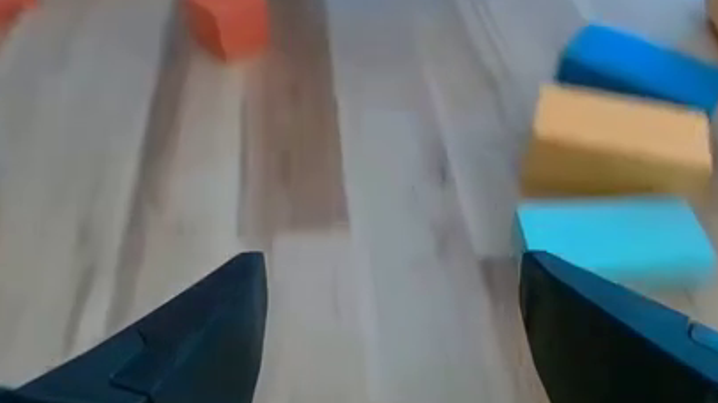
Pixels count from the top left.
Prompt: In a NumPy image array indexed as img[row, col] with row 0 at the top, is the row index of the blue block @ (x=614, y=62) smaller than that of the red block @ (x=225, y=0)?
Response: no

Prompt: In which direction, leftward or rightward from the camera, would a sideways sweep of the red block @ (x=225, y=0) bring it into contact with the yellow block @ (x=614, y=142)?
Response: rightward

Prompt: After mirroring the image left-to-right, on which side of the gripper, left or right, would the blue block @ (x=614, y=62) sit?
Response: left

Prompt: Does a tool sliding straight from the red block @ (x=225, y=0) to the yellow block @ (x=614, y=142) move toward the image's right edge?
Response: yes

